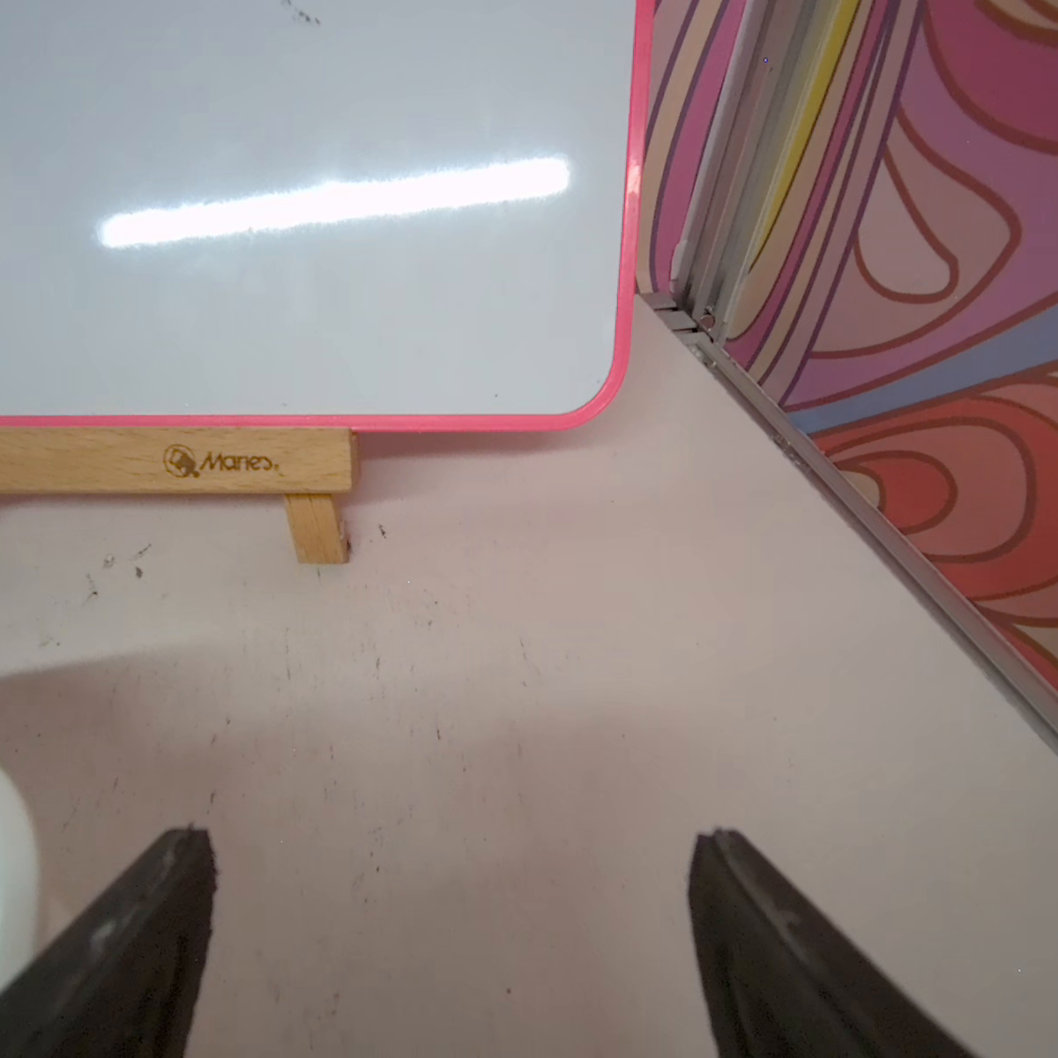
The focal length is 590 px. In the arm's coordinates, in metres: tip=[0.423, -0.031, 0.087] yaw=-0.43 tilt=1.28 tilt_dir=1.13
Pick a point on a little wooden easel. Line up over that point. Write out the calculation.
Little wooden easel: pixel (51, 464)
Spot straight below the gripper: (457, 989)
Gap right in the image ~ -0.136 m
Gap up in the image ~ 0.119 m
Image right, in the arm's axes = (cos(yaw), sin(yaw)) = (cos(-0.43), sin(-0.43)) = (0.909, -0.417)
Image up, in the arm's axes = (-sin(yaw), cos(yaw)) = (0.417, 0.909)
Move = gap right * image right + gap up * image up = -0.136 * (0.909, -0.417) + 0.119 * (0.417, 0.909) = (-0.074, 0.165) m
New position = tip + move = (0.423, -0.031) + (-0.074, 0.165) = (0.349, 0.134) m
Length of the move = sqrt((-0.074)**2 + 0.165**2) = 0.181 m
Lined up already (within 0.02 m)? 0.181 >= 0.02, so no
